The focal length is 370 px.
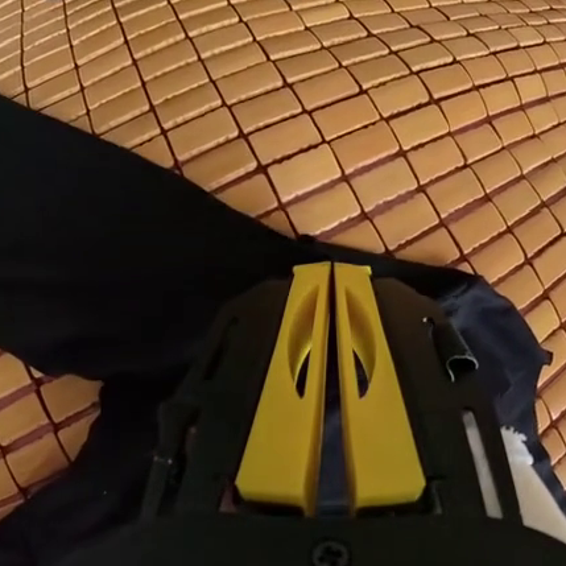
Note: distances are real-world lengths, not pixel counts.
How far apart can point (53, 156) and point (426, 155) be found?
184 mm

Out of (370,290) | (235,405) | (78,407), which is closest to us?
(235,405)

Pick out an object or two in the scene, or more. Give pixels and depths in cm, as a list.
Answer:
- black long-sleeve garment [41,227]: 15.1 cm
- orange-brown tiled bamboo mat [490,122]: 17.6 cm

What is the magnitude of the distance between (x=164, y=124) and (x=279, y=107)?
0.056m

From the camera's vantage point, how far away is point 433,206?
165 mm

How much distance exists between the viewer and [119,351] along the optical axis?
0.143m

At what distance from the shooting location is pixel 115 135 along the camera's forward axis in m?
0.163

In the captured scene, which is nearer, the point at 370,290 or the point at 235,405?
the point at 235,405

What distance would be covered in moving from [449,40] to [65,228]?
236 mm

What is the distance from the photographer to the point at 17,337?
13.8cm

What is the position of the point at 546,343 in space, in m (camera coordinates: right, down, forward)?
(0.130, 0.032, 0.153)

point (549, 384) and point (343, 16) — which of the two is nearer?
point (549, 384)

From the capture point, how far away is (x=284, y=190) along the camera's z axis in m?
0.159

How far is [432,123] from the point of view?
0.170 meters

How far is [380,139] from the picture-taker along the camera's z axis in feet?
0.546

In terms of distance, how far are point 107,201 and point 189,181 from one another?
38 millimetres

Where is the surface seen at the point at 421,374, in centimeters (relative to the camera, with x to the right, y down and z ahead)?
(3.0, 2.0, 7.6)

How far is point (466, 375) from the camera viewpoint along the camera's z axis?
0.074m
